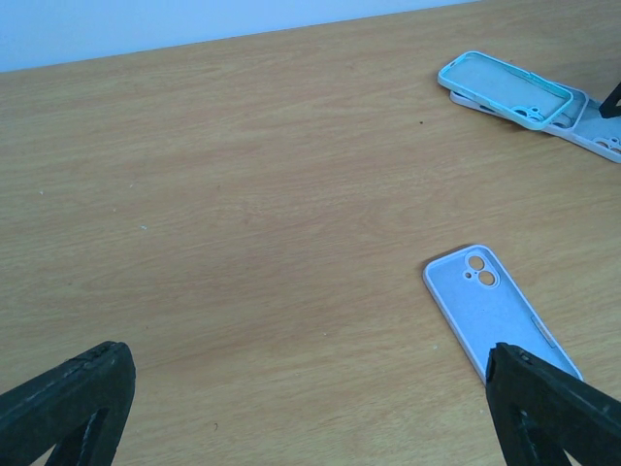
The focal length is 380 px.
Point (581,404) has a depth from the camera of 0.064 meters.
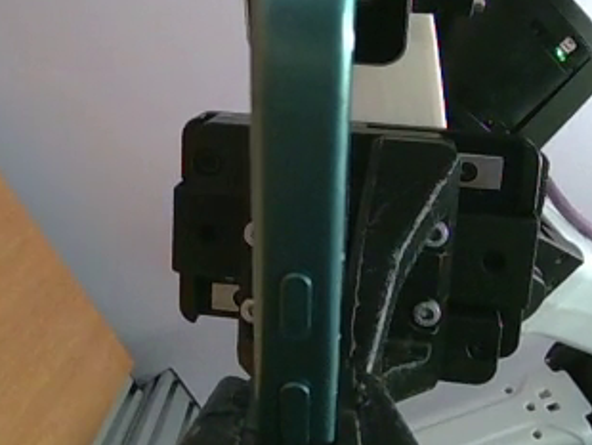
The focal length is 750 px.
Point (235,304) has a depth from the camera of 0.226 meters.
